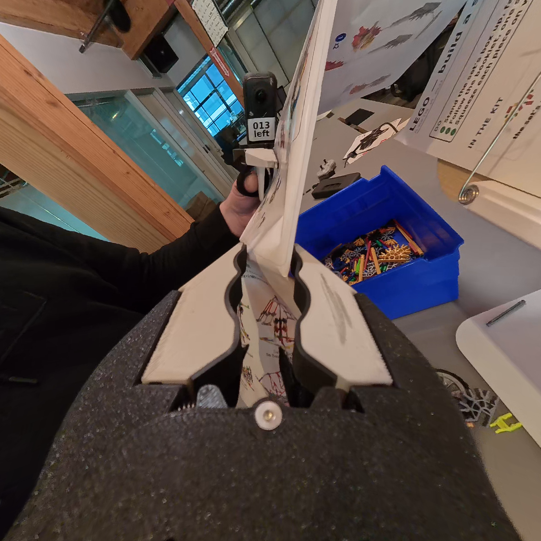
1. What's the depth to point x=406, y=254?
Approximately 340 mm
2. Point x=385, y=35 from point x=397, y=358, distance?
Approximately 229 mm
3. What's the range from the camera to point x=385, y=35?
Approximately 168 mm
